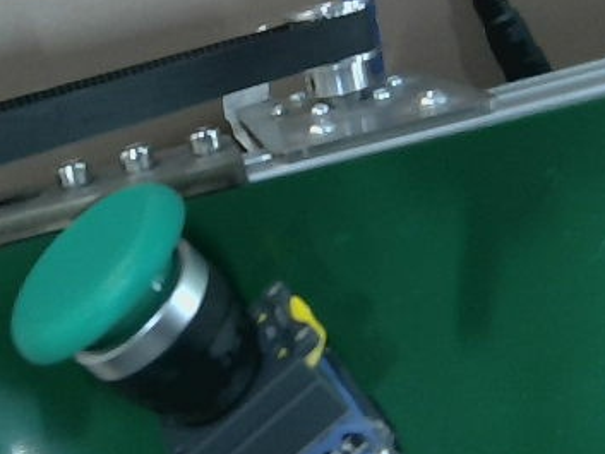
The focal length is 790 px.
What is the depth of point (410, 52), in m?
0.229
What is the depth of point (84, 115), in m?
0.165
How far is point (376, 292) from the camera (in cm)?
16.9
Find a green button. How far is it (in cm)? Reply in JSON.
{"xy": [105, 274], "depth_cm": 13.8}
